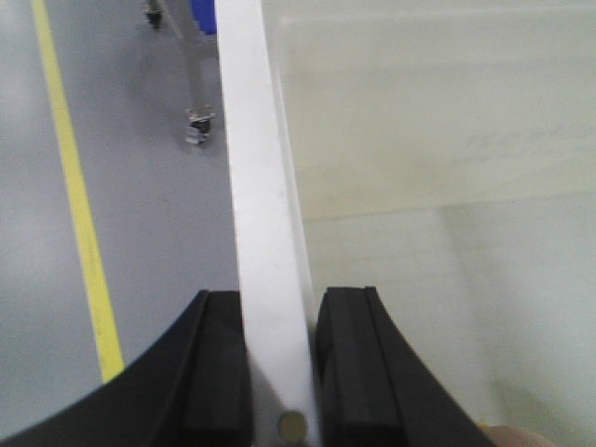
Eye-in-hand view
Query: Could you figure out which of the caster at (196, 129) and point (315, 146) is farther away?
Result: The farther one is the caster at (196, 129).
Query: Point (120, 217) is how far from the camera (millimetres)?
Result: 1348 millimetres, roughly.
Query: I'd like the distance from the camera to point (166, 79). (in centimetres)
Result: It's 168.7 centimetres away.
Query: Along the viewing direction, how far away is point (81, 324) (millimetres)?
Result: Point (81, 324) sits about 1176 millimetres away.
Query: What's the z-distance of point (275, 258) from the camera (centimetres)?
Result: I'd say 11.7 centimetres.
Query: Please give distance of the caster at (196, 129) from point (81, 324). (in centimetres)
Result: Close to 67.2 centimetres.
